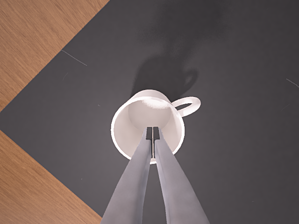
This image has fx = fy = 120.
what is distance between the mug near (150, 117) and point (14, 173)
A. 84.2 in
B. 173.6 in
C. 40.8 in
A
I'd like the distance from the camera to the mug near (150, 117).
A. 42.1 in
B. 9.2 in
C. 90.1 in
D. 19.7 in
B
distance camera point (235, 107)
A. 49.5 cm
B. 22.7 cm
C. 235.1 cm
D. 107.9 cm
B
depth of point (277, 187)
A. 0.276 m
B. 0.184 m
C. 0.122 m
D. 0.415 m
A
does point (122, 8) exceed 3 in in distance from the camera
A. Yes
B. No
A
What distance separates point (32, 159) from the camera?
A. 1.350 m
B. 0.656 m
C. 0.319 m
A
